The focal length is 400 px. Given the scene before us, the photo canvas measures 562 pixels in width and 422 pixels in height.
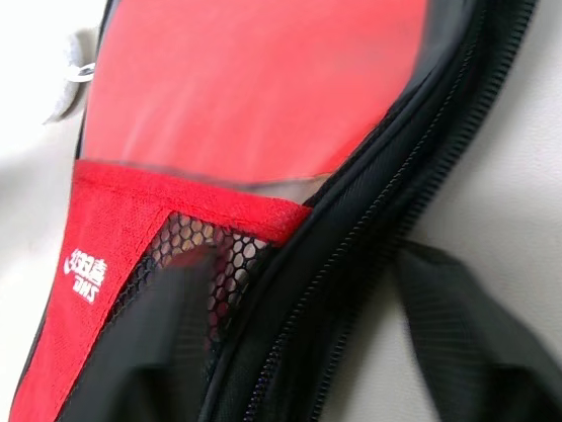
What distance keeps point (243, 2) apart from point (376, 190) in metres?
0.084

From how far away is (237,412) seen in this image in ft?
0.303

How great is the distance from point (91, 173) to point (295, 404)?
11.5 centimetres

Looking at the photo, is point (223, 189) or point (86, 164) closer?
point (223, 189)

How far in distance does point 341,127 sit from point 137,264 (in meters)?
0.077

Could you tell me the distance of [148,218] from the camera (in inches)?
4.96

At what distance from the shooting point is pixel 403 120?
0.088m

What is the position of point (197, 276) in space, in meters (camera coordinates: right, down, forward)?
(-0.019, 0.015, 0.090)

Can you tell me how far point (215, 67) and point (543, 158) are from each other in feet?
0.327

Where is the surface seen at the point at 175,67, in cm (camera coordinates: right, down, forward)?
(-3.9, -5.3, 14.5)

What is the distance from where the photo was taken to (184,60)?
14.3 centimetres

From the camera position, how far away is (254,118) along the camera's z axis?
0.117 m

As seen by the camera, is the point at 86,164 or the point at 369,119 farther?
the point at 86,164

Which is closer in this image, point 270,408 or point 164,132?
point 270,408

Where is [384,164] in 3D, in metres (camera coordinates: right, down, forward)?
(0.023, -0.010, 0.089)

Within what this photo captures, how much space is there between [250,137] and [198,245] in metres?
0.034

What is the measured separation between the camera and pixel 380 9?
0.354ft

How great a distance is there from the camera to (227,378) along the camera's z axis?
0.095 metres

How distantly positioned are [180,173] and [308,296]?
2.33 inches

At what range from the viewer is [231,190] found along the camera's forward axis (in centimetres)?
10.4

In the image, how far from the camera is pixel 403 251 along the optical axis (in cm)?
9.9
